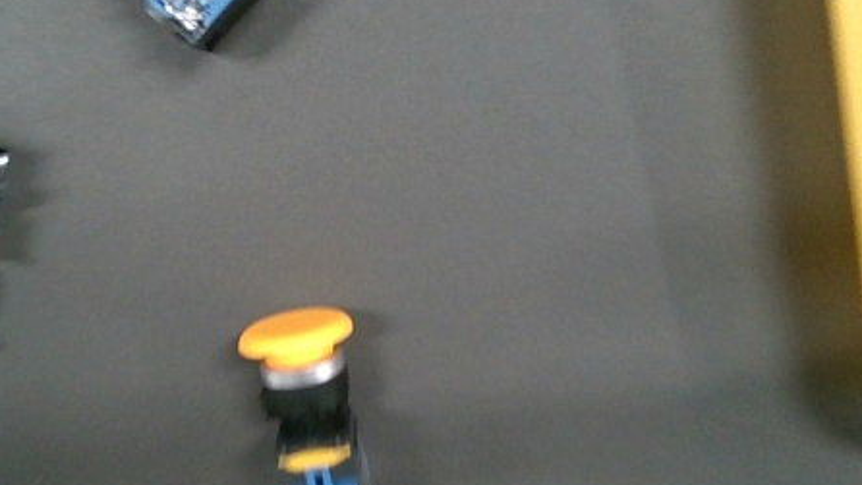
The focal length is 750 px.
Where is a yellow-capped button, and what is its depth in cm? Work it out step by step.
Pixel: (294, 339)
Edges: (240, 338), (348, 338)
Span in pixels = 348 − 240 = 108 px
Physical span ≈ 3.7 cm
Depth = focal length × physical span / span in pixels = 750 × 3.7 / 108 = 25.7 cm
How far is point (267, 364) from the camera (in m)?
0.250
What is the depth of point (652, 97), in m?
0.258
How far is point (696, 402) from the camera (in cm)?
28.0
